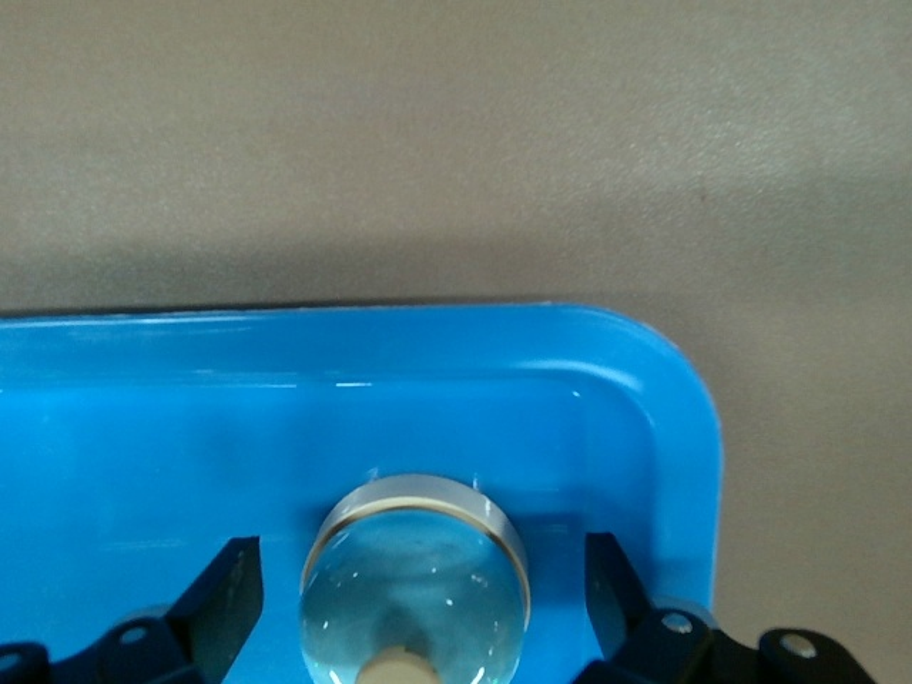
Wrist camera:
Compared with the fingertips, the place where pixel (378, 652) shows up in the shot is lower.
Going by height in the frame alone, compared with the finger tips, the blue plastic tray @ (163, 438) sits higher.
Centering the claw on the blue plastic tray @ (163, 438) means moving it 7.3 cm left and 3.4 cm up.
